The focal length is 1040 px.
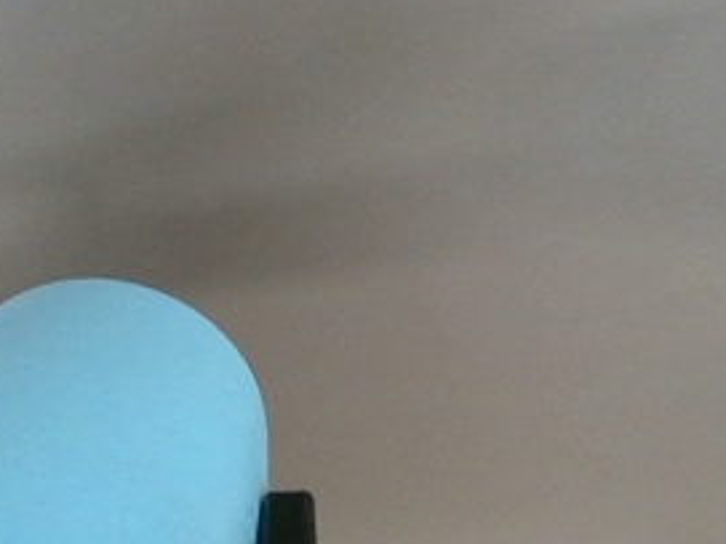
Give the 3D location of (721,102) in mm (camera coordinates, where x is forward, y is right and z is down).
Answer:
(286, 100, -47)

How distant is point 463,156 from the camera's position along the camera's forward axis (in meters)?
0.296

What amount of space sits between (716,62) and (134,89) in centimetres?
16.2

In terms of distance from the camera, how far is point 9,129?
29.8 centimetres

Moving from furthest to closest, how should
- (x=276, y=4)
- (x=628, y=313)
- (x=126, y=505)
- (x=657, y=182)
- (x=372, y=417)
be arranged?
(x=372, y=417)
(x=628, y=313)
(x=657, y=182)
(x=276, y=4)
(x=126, y=505)

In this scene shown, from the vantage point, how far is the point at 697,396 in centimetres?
33.4

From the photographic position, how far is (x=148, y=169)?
302 millimetres

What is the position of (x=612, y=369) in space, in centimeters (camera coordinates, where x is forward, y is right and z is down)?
(33.1, 7.8, 3.0)

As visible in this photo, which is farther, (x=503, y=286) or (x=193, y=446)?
(x=503, y=286)

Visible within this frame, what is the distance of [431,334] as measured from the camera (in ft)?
1.070

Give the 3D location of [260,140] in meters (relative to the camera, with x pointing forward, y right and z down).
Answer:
(0.296, -0.030, -0.038)

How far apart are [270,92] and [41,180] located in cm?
7.6

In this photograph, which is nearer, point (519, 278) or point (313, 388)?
point (519, 278)

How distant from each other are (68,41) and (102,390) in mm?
176

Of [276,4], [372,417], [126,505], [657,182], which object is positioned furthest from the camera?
[372,417]

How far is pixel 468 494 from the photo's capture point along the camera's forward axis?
357 millimetres

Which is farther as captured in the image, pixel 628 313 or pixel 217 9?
pixel 628 313

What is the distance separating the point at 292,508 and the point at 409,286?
0.168 meters

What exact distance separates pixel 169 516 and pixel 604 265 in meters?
0.212

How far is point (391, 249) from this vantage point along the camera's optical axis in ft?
1.023

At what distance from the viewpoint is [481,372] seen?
0.333 m

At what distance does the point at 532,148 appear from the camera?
0.294 meters

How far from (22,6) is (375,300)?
0.442 feet
